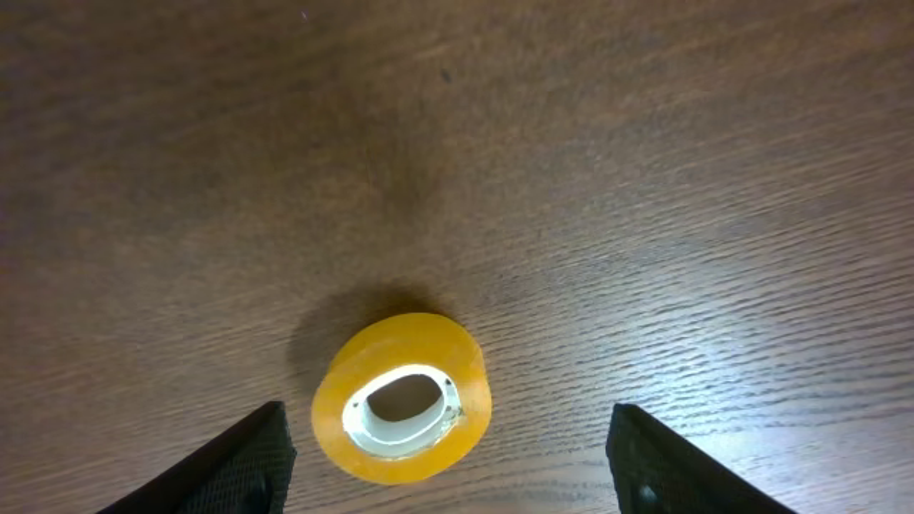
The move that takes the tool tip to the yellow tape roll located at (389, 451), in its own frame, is 2 cm left, 5 cm down and 4 cm forward.
